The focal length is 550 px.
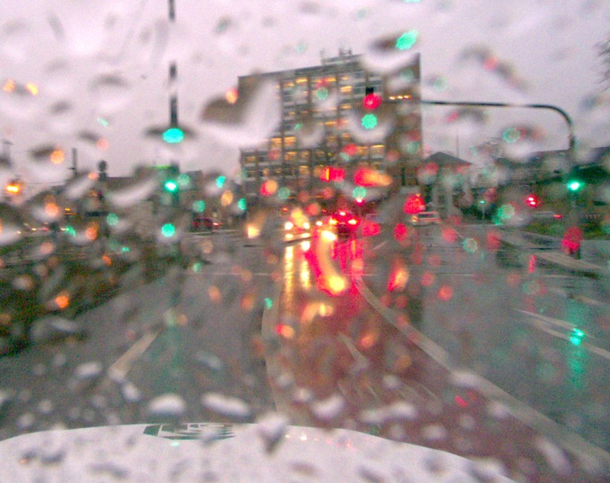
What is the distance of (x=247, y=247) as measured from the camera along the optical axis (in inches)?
1122

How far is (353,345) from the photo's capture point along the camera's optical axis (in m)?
6.97

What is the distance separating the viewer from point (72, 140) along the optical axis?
22348 millimetres

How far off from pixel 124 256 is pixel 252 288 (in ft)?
45.3

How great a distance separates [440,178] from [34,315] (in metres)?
55.2

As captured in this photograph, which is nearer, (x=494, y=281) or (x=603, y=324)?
(x=603, y=324)

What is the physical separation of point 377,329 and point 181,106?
1235cm

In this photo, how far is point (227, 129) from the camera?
27.6 metres

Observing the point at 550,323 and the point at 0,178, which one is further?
the point at 0,178

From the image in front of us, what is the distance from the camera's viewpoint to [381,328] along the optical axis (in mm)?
7969

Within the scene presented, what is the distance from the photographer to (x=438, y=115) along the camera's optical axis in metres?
58.1

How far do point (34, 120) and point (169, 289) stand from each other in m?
14.7

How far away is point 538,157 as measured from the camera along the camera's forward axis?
56.7 meters

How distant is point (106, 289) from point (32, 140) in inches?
586

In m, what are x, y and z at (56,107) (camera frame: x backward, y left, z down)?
(-21.82, 10.82, -5.73)

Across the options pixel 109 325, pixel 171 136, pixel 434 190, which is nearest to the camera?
pixel 109 325

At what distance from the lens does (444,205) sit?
5927 centimetres

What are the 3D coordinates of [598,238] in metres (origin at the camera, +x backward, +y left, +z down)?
(-30.61, -13.68, -0.22)

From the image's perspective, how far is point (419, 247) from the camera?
7056 centimetres

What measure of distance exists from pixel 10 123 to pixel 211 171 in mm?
10308

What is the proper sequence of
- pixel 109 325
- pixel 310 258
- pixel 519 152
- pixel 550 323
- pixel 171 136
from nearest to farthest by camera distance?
pixel 109 325 < pixel 550 323 < pixel 171 136 < pixel 310 258 < pixel 519 152

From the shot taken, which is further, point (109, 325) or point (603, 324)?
point (603, 324)

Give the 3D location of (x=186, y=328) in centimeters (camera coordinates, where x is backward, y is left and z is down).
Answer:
(-743, 167, 119)
